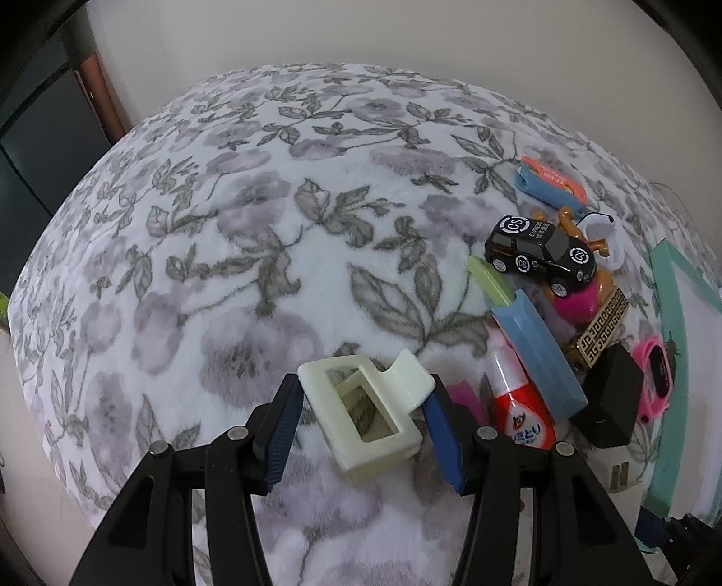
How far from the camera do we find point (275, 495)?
0.361 feet

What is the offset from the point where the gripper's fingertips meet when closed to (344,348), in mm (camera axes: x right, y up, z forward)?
(-8, 14, 12)

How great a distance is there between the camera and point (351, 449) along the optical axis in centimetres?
8.7

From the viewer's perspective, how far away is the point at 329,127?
9.31 inches

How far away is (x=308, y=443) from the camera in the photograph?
12.2 centimetres

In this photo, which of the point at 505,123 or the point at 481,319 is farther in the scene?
the point at 505,123

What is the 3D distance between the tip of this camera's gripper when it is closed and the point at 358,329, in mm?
29

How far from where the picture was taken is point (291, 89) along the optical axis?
0.299m

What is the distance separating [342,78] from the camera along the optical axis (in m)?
0.309

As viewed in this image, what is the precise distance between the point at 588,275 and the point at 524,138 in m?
0.233

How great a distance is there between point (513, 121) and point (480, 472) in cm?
38.1

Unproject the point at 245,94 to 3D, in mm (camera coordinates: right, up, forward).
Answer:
(-179, 336, 308)

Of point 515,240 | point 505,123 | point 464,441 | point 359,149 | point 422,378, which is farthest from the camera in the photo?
point 505,123

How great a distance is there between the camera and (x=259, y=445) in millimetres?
68

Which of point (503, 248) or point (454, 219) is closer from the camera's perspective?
point (503, 248)

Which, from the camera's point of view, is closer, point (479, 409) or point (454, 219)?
point (479, 409)

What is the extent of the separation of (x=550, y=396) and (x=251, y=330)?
0.516 feet

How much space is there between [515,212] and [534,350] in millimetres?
131

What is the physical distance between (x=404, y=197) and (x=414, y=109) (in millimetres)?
166

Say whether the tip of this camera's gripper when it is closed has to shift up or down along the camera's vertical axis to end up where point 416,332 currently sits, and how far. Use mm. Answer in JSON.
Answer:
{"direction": "up", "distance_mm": 22}

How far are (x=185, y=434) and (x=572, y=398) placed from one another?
0.198 m

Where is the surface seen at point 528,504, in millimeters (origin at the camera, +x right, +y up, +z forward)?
(93, -107, 102)

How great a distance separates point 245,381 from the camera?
0.135 metres

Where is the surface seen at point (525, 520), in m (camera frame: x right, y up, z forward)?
(0.090, -0.116, 0.097)

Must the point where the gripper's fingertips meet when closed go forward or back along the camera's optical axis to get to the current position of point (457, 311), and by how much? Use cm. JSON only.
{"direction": "forward", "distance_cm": 1.9}

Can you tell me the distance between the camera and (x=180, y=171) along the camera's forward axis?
223mm

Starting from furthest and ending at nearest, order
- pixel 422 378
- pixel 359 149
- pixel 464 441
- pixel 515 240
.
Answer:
pixel 359 149 → pixel 515 240 → pixel 422 378 → pixel 464 441
